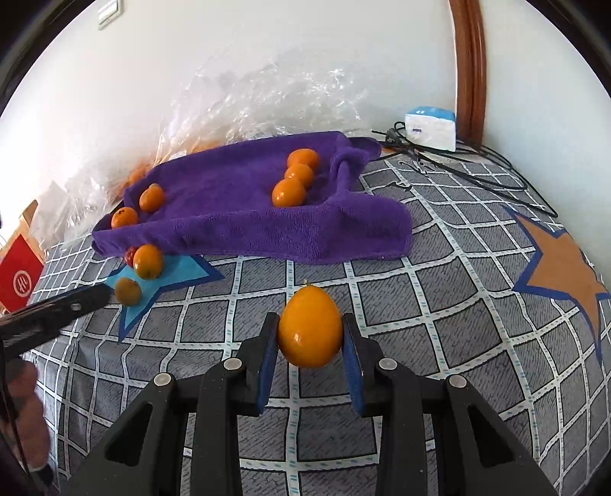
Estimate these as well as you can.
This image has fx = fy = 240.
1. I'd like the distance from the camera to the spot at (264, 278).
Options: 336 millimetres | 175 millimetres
175 millimetres
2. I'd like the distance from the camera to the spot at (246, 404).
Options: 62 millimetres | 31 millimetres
62 millimetres
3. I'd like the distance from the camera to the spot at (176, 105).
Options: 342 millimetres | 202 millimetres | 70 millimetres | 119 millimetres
342 millimetres
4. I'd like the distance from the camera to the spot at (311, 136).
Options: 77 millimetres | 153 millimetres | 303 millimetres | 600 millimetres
303 millimetres
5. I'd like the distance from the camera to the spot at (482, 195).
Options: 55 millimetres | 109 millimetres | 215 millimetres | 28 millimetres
215 millimetres
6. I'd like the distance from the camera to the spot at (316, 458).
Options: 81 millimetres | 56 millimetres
81 millimetres
